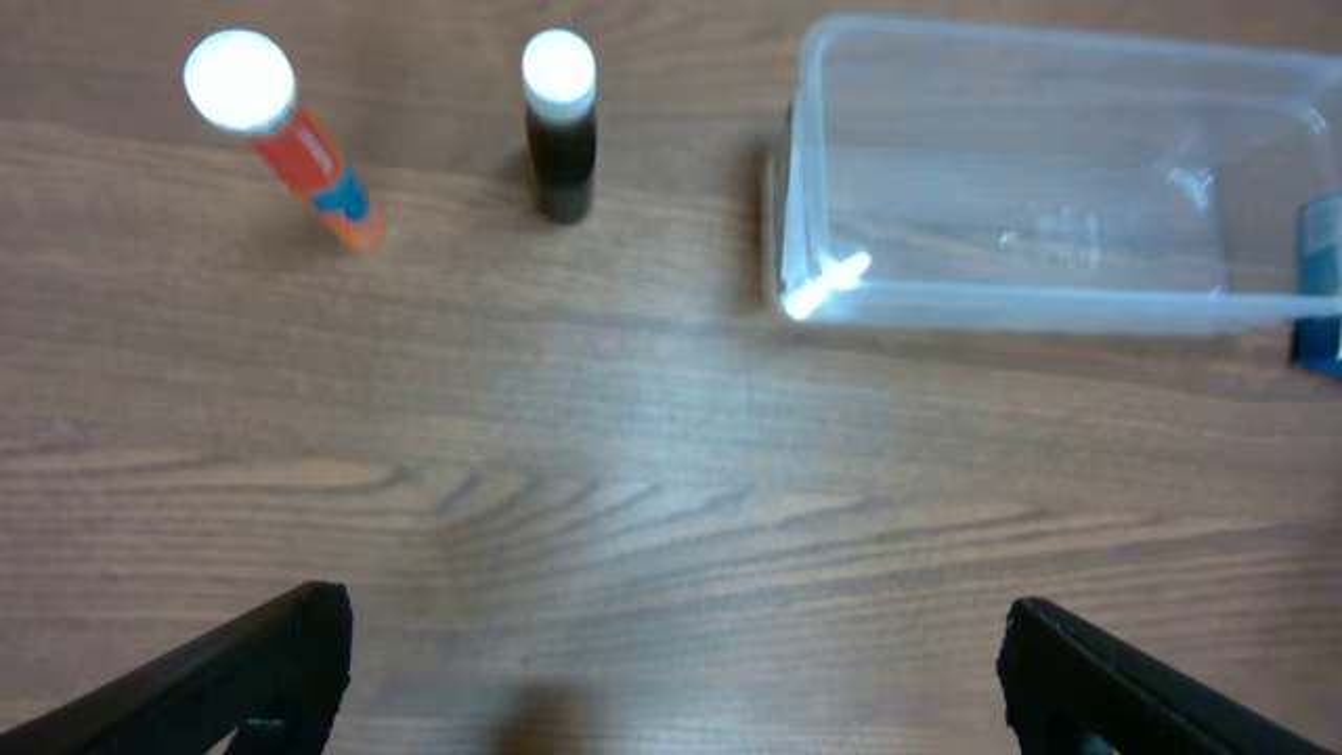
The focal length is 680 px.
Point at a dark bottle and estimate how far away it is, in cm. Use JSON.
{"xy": [556, 59], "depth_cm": 27.5}
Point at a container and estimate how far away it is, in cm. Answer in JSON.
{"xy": [1032, 179], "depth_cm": 42.5}
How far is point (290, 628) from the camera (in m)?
0.081
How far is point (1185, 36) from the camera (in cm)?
45.9
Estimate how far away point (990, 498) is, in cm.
38.9
